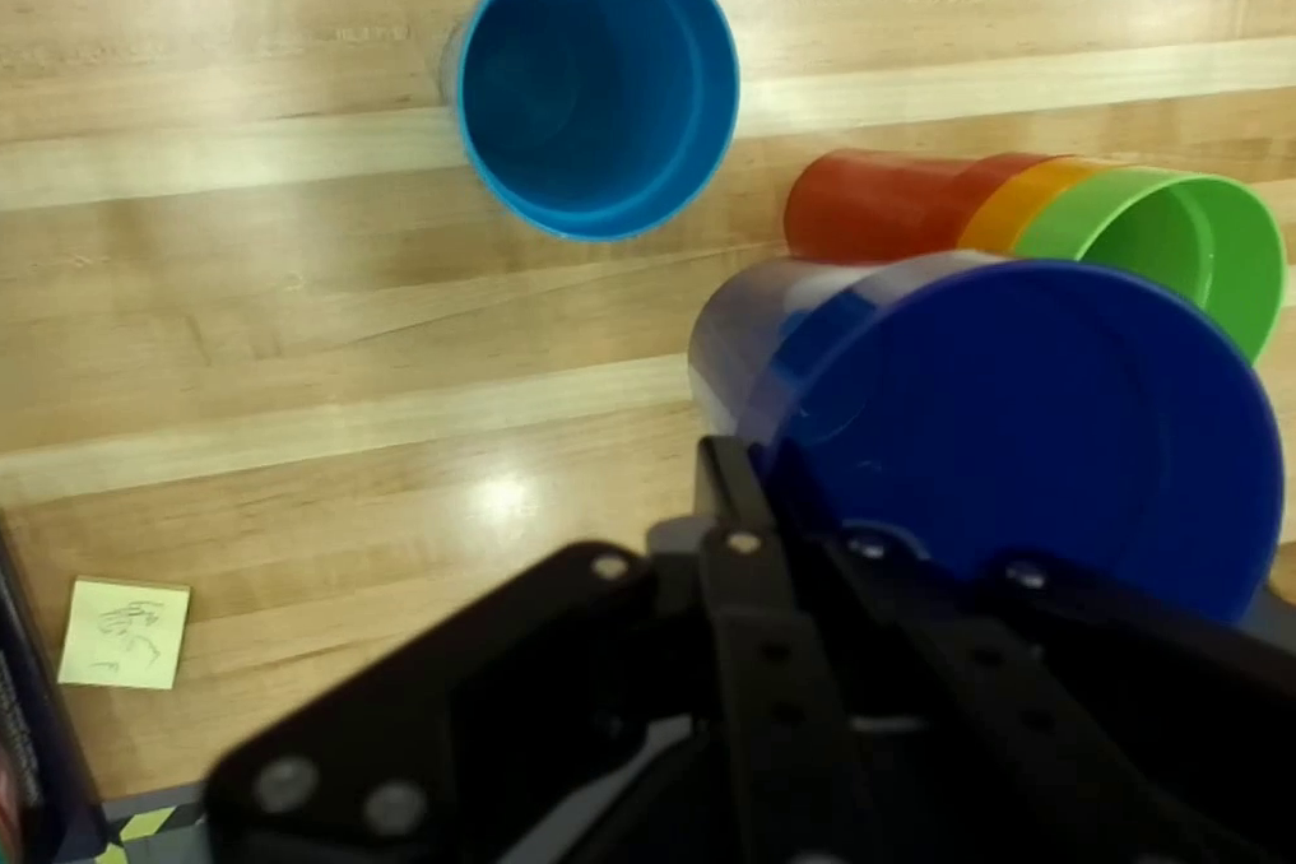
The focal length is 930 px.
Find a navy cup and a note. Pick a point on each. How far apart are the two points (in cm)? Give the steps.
Navy cup: pixel (1027, 419), depth ≈ 20.6 cm
Note: pixel (125, 632), depth ≈ 44.9 cm
Gap across the image ≈ 33.6 cm
Depth gap = 44.9 - 20.6 = 24.3 cm
Distance = √(gap across the image² + depth gap²) = √(33.6² + 24.3²) = 41.5 cm
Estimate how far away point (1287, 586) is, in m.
1.129
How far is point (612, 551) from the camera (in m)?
0.124
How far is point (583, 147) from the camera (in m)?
0.394
